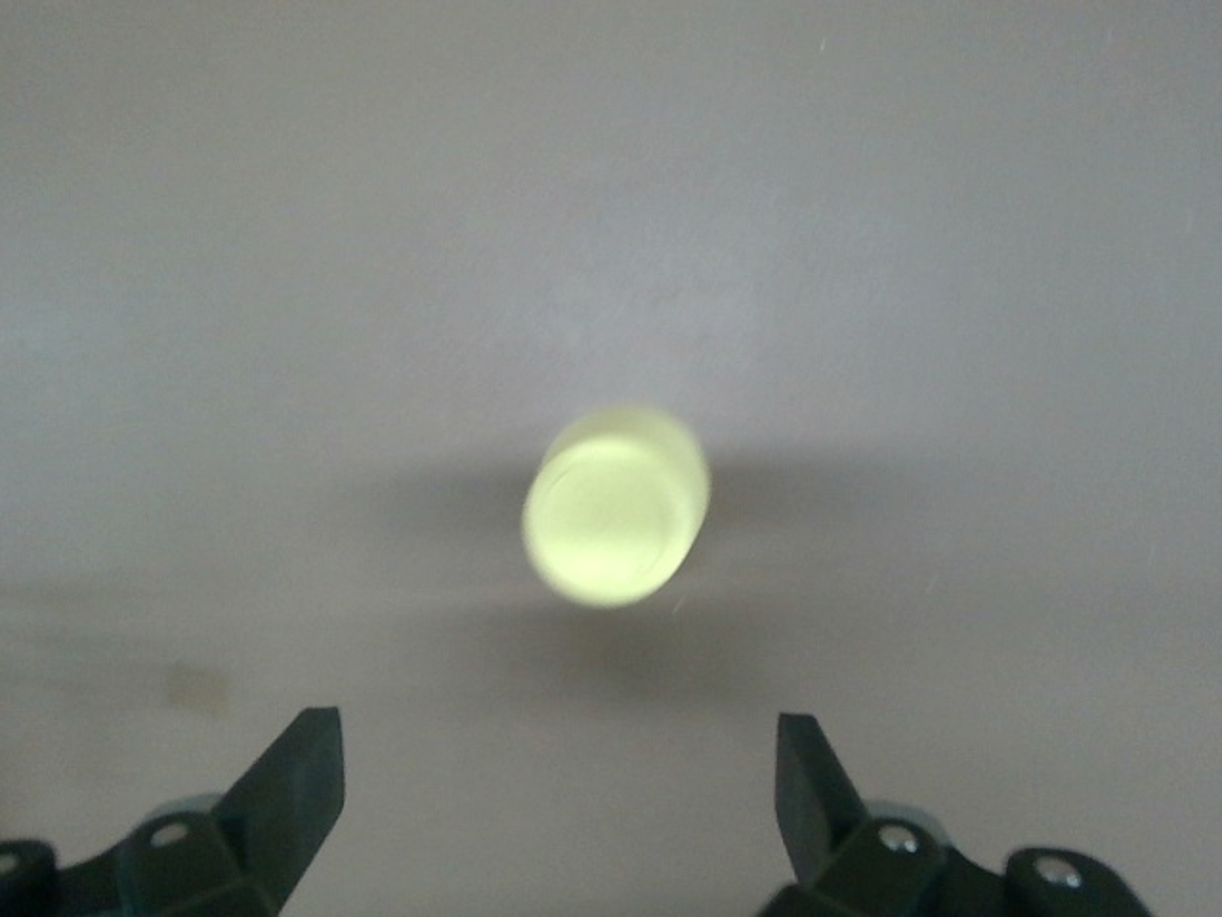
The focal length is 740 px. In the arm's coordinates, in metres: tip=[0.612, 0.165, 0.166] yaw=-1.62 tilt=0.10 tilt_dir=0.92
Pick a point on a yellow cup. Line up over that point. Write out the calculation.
Yellow cup: pixel (617, 501)
Where the gripper would land: (618, 570)
Gap right in the picture ≈ 0.006 m
Gap up in the picture ≈ 0.041 m
Picture right, in the arm's axes = (cos(yaw), sin(yaw)) = (cos(-1.62), sin(-1.62)) = (-0.049, -0.999)
Picture up, in the arm's axes = (-sin(yaw), cos(yaw)) = (0.999, -0.049)
Move = gap right * picture right + gap up * picture up = 0.006 * (-0.049, -0.999) + 0.041 * (0.999, -0.049) = (0.041, -0.008) m
Goal = tip + move = (0.612, 0.165) + (0.041, -0.008) = (0.653, 0.157) m
Distance to move = sqrt(0.041^2 + (-0.008)^2) = 0.042 m
Lined up before moving (within 0.02 m)? 0.042 >= 0.02, so no
